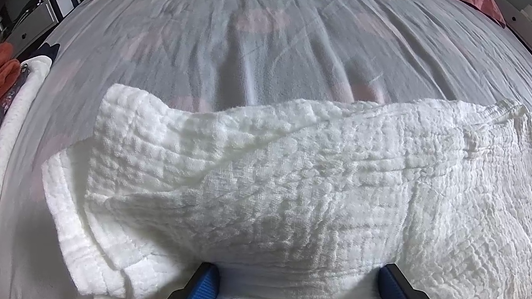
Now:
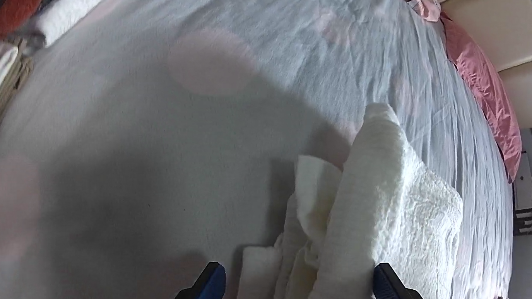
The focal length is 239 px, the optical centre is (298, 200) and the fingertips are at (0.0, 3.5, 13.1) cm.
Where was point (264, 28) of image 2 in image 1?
[77, 106]
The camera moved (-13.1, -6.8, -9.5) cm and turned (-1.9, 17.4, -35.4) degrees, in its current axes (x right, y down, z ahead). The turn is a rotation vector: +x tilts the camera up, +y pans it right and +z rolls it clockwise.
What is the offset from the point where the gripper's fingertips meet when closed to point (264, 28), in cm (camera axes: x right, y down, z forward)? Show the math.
Same point in image 1: (77, 106)
Lens distortion: too large to triangulate
Depth ≈ 18.1 cm
Right of the camera ≈ -3.1 cm
Down from the camera ≈ -16.3 cm
From the fingertips = (right, down, depth) − fingertips = (-3.1, -16.3, 18.1) − (0.0, 3.5, 13.1) = (-3.1, -19.8, 5.0) cm
Is that point where the fingertips would close? no
